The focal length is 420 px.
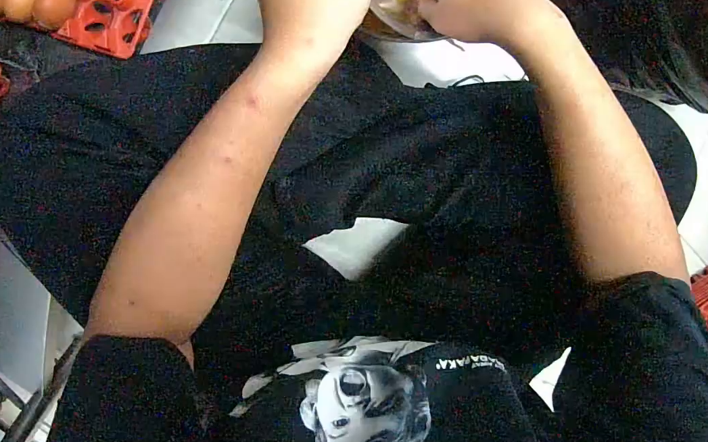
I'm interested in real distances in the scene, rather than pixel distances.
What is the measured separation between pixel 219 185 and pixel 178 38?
1.102ft

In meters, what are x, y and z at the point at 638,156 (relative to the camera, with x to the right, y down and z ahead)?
(0.232, -0.056, 0.282)

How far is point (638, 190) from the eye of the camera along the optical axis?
27.9 centimetres

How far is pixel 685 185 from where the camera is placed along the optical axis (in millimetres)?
349

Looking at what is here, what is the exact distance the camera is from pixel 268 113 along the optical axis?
0.260 meters

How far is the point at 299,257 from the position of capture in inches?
20.35

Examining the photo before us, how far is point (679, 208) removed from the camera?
0.349 meters

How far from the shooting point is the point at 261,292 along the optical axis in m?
0.490

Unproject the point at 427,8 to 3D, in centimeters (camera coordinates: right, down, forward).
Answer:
(6.4, -19.2, 33.9)

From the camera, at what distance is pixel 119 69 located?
30.9 cm

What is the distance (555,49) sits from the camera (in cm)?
27.0

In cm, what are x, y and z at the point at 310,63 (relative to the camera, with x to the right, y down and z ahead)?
(-2.8, -10.1, 25.3)

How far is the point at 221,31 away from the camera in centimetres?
50.2
